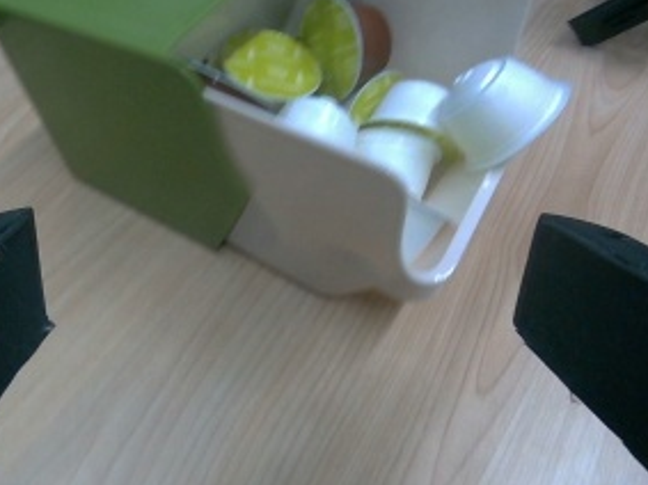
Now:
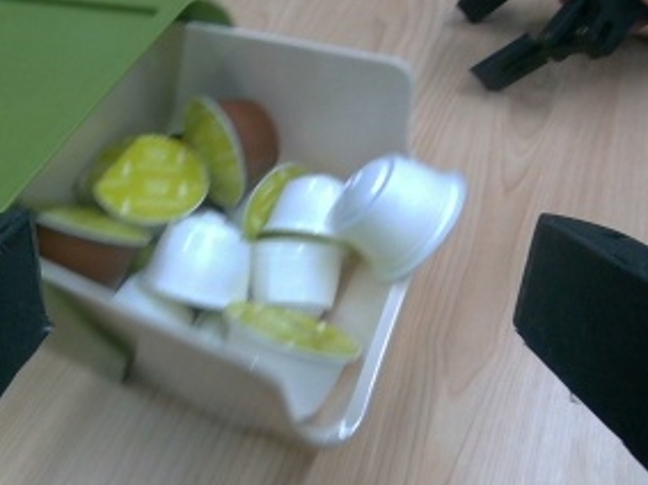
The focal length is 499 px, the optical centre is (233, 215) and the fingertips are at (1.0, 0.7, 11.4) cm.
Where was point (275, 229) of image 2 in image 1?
[381, 120]
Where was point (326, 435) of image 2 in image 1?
[422, 277]
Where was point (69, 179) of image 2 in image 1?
[202, 54]
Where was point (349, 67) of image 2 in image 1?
out of view
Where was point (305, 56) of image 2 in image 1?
out of view
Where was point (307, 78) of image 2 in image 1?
out of view
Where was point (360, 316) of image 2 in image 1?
[450, 203]
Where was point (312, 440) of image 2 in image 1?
[411, 277]
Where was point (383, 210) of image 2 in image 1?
[490, 100]
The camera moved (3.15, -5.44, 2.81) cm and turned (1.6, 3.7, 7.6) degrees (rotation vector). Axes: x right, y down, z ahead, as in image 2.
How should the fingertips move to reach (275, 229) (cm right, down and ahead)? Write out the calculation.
Match in image 1: (381, 120)
Lens distortion: small
Corrected for the turn = (381, 120) rotated by (-1.6, -3.7, -7.6) degrees = (333, 120)
Disparity in y = 120 - 229 = -109 px
Pixels from centre = 120 - 215 = -95 px
Depth = (focal length * move down - pixels from centre * move ahead) / disparity = (499 * (-5.44) - (-95) * 2.81) / (-109) = (-2714.56 - (-266.95)) / (-109) = -2447.61 / (-109) = 22.5 cm
Right of the camera = (x - centre x) * depth / focal length = (275 - 233) * 22.5 / 499 = 1.9 cm
Down from the camera = (y - centre y) * depth / focal length = (229 - 215) * 22.5 / 499 = 0.6 cm
Offset = (right, down, depth) - fingertips = (1.9, 0.6, 22.5) - (1.0, 0.7, 11.4) = (0.9, -0.1, 11.1) cm
Is that point where the fingertips would close? no
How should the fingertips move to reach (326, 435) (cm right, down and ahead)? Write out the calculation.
Match in image 1: (422, 277)
Lens distortion: small
Corrected for the turn = (422, 277) rotated by (-1.6, -3.7, -7.6) degrees = (394, 267)
Disparity in y = 267 - 435 = -168 px
Pixels from centre = 267 - 215 = 52 px
Depth = (focal length * move down - pixels from centre * move ahead) / disparity = (499 * (-5.44) - 52 * 2.81) / (-168) = (-2714.56 - 146.12) / (-168) = -2860.68 / (-168) = 17.0 cm
Right of the camera = (x - centre x) * depth / focal length = (326 - 233) * 17.0 / 499 = 3.2 cm
Down from the camera = (y - centre y) * depth / focal length = (435 - 215) * 17.0 / 499 = 7.5 cm
Offset = (right, down, depth) - fingertips = (3.2, 7.5, 17.0) - (1.0, 0.7, 11.4) = (2.2, 6.8, 5.6) cm
Is that point where the fingertips would close? no
